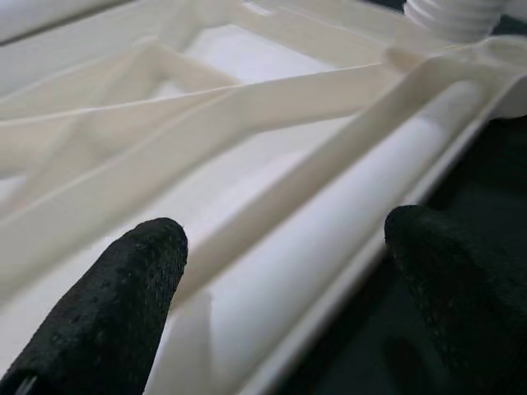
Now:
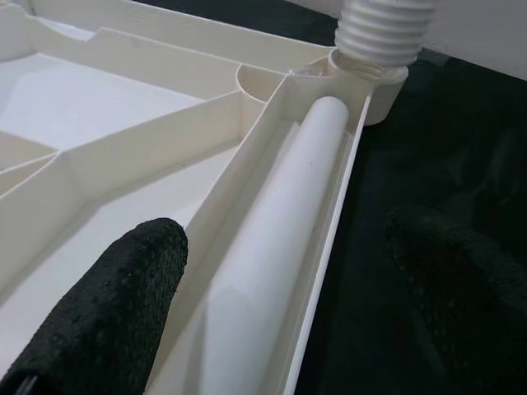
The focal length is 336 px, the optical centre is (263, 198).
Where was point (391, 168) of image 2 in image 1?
[515, 162]
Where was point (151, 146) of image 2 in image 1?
[294, 99]
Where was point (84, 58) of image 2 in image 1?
[260, 29]
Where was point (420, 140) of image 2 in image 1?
out of view
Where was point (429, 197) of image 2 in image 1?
out of view
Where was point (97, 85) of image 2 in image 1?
[265, 51]
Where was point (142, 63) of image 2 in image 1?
[302, 37]
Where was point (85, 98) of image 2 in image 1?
[254, 60]
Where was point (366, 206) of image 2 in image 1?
[472, 188]
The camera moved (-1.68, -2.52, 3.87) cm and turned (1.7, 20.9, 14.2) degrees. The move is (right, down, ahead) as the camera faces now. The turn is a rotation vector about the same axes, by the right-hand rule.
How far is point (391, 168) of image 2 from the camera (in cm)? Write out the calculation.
Same point in image 1: (515, 162)
Lens distortion: small
Corrected for the turn = (515, 162) rotated by (-1.7, -20.9, -14.2) degrees = (348, 140)
Disparity in x = 348 - 391 = -43 px
Pixels from centre = 348 - 263 = 85 px
Depth = (focal length × move right - pixels from centre × move ahead) / disparity = (336 × (-1.68) - 85 × 3.87) / (-43) = (-564.48 - 328.95) / (-43) = -893.43 / (-43) = 20.8 cm
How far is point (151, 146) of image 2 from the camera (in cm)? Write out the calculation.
Same point in image 1: (294, 99)
Lens distortion: small
Corrected for the turn = (294, 99) rotated by (-1.7, -20.9, -14.2) degrees = (145, 116)
Disparity in y = 116 - 146 = -30 px
Pixels from centre = 116 - 198 = -82 px
Depth = (focal length × move down - pixels from centre × move ahead) / disparity = (336 × (-2.52) - (-82) × 3.87) / (-30) = (-846.72 - (-317.34)) / (-30) = -529.38 / (-30) = 17.6 cm
